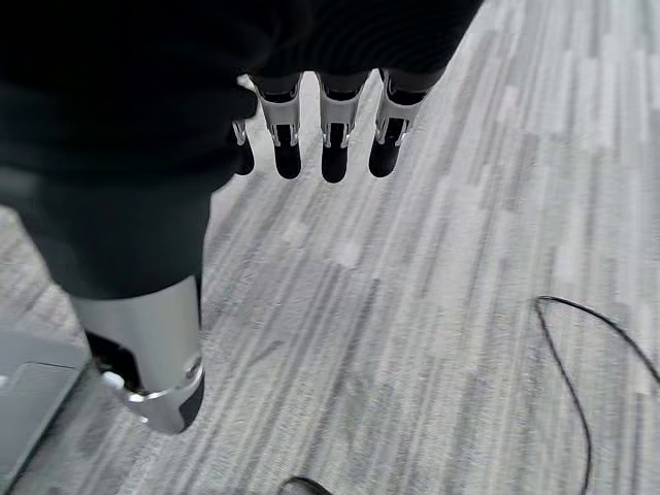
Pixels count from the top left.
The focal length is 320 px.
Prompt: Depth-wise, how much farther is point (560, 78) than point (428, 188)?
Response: around 14.5 centimeters

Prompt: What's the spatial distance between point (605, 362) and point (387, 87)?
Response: around 60.6 centimeters

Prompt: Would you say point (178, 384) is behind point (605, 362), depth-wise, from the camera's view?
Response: no

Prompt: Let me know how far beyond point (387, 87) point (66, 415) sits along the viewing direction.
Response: around 33.4 centimeters

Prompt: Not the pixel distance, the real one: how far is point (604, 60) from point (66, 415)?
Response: around 134.1 centimeters

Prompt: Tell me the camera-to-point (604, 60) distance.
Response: around 80.5 centimeters

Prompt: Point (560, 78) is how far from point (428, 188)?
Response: around 49.4 centimeters

